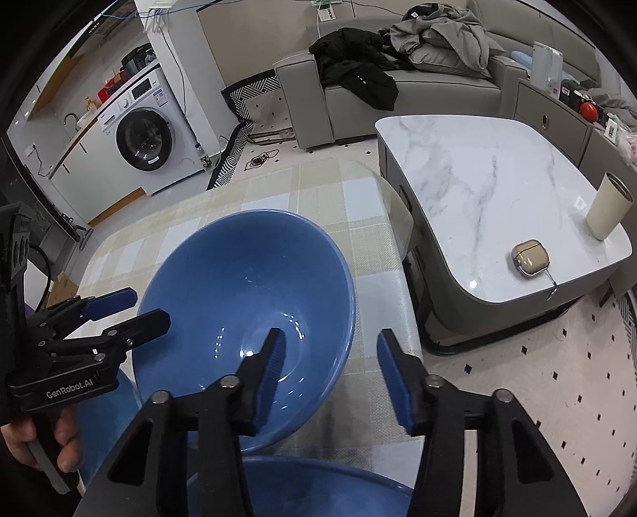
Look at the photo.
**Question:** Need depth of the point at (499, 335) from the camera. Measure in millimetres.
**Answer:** 593 millimetres from the camera.

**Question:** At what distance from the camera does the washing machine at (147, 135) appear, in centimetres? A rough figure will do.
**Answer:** 126 centimetres, roughly.

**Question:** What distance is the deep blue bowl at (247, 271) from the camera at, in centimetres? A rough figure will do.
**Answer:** That's 22 centimetres.

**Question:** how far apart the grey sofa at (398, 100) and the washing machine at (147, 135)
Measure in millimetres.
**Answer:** About 1794 millimetres, straight-line.

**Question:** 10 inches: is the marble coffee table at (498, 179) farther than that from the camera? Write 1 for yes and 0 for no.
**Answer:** 1

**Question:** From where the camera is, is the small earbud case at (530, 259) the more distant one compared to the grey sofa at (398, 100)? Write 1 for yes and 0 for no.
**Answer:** 0

